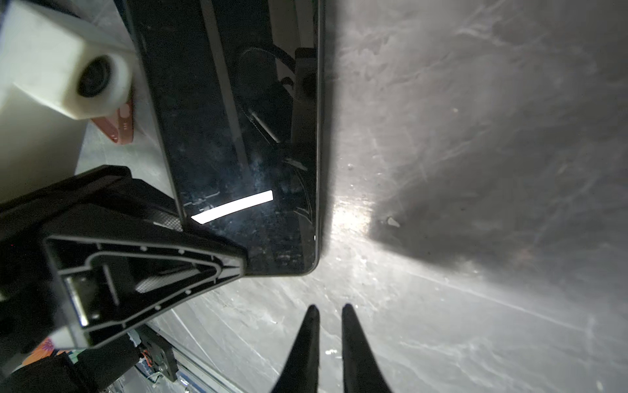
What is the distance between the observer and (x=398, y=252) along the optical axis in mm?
112

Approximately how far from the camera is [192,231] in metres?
0.134

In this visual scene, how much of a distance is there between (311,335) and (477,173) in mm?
83

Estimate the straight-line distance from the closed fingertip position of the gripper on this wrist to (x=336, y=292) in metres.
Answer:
0.048

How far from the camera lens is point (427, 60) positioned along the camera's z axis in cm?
8.3

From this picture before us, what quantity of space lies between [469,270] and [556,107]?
0.066 m

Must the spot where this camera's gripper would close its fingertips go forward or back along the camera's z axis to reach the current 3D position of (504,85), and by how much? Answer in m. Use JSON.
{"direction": "back", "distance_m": 0.020}

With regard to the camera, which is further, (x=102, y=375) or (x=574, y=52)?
(x=102, y=375)

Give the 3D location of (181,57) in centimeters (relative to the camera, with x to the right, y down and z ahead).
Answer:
(-6.5, -5.6, 9.8)

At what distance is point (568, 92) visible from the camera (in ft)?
0.224

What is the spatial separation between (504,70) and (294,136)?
0.277 ft

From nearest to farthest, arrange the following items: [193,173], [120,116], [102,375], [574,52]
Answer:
[574,52]
[193,173]
[120,116]
[102,375]

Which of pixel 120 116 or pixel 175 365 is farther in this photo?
pixel 175 365

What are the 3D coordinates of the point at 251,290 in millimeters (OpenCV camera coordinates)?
(-65, 80, 187)

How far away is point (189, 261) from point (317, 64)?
0.119m

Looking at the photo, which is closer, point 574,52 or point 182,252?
point 574,52

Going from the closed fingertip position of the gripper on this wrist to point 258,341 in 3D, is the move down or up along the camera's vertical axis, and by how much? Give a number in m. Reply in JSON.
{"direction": "down", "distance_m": 0.084}

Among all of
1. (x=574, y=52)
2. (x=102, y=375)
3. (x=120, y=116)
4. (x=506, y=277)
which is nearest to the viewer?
(x=574, y=52)

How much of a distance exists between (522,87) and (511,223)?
0.047 m

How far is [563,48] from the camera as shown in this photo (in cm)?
6.6

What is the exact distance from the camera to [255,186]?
120 mm

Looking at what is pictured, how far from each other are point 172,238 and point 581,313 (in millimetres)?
186

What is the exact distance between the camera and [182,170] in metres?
0.119

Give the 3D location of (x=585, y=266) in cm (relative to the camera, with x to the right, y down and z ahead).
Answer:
(9.3, 2.6, 7.9)

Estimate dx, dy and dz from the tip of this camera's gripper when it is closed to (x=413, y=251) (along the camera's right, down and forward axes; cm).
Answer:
(4.3, -2.2, 1.4)

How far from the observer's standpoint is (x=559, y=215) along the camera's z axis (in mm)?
78

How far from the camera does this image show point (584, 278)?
80 millimetres
